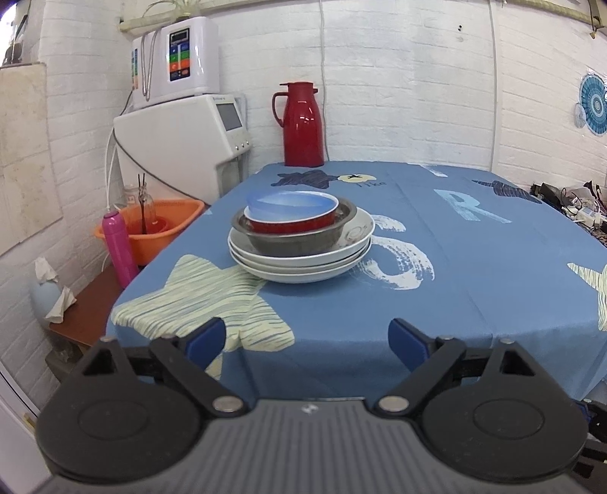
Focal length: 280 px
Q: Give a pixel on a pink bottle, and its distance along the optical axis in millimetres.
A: (120, 251), 587 millimetres
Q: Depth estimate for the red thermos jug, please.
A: 866 millimetres
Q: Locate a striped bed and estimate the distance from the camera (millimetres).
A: not in frame
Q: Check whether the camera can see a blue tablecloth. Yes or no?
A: yes
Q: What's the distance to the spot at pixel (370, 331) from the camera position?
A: 249 millimetres
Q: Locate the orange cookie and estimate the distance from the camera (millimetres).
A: no orange cookie visible
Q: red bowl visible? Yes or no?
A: yes
